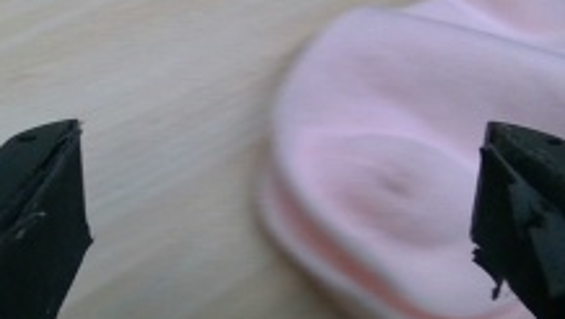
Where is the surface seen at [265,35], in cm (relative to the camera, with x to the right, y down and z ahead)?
(-0.5, -3.7, 16.5)

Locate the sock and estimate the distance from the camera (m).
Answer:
[462, 154], 0.151 m

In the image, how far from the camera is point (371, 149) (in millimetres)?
139

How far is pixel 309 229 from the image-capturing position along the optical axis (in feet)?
0.45

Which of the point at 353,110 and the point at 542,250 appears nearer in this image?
the point at 542,250

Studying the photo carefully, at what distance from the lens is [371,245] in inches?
5.28

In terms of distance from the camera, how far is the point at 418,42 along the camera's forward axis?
15.3 cm

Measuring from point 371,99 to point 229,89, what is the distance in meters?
0.04

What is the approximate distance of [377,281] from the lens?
13.6 cm

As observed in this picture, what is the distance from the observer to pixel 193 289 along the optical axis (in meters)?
0.13

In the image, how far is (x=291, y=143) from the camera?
0.14 metres

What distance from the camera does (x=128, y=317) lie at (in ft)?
0.40

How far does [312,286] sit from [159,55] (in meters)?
0.07

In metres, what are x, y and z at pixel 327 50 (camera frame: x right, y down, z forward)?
(0.012, -0.029, 0.148)

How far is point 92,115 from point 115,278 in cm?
4.2

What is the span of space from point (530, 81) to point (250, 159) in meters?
0.08

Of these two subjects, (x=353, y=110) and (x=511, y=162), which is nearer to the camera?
(x=511, y=162)
